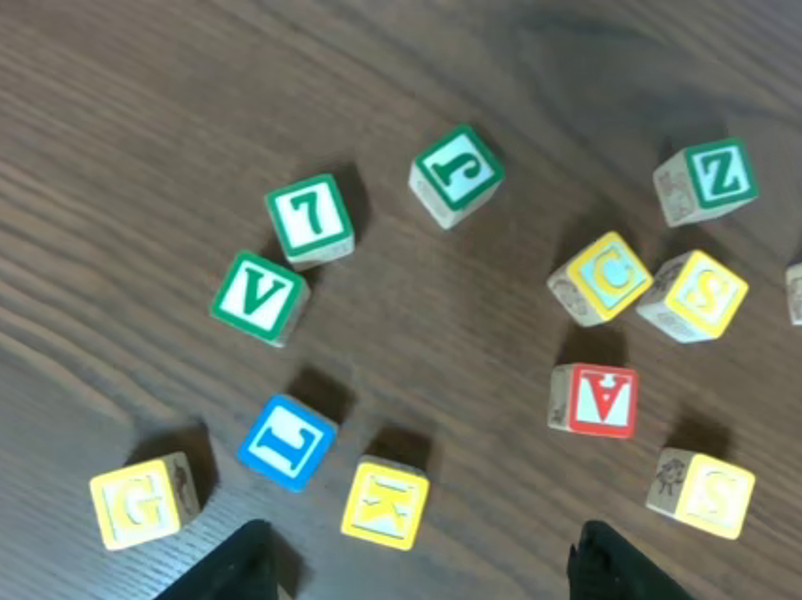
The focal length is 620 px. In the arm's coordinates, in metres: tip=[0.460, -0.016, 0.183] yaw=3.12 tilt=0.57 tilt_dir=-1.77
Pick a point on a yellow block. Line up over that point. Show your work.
Yellow block: at (387, 497)
Going straight down, the gripper lands at: (373, 463)
Error right in the image ~ 0.005 m
Error up in the image ~ -0.014 m
Image right, in the arm's axes = (cos(yaw), sin(yaw)) = (cos(3.12), sin(3.12)) = (-1.000, 0.022)
Image up, in the arm's axes = (-sin(yaw), cos(yaw)) = (-0.022, -1.000)
Move = error right * image right + error up * image up = 0.005 * (-1.000, 0.022) + (-0.014) * (-0.022, -1.000) = (-0.005, 0.014) m
Goal = tip + move = (0.460, -0.016) + (-0.005, 0.014) = (0.455, -0.002) m
Length of the move = sqrt((-0.005)**2 + 0.014**2) = 0.015 m
Lined up to begin with (within 0.02 m)? 0.015 < 0.02, so yes
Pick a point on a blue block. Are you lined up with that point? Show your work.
Blue block: at (291, 436)
Going straight down, the gripper lands at: (373, 463)
Error right in the image ~ -0.034 m
Error up in the image ~ 0.010 m
Image right, in the arm's axes = (cos(yaw), sin(yaw)) = (cos(3.12), sin(3.12)) = (-1.000, 0.022)
Image up, in the arm's axes = (-sin(yaw), cos(yaw)) = (-0.022, -1.000)
Move = error right * image right + error up * image up = -0.034 * (-1.000, 0.022) + 0.010 * (-0.022, -1.000) = (0.034, -0.011) m
Goal = tip + move = (0.460, -0.016) + (0.034, -0.011) = (0.494, -0.027) m
Length of the move = sqrt(0.034**2 + (-0.011)**2) = 0.036 m
Lined up (within 0.02 m)? 0.036 >= 0.02, so no
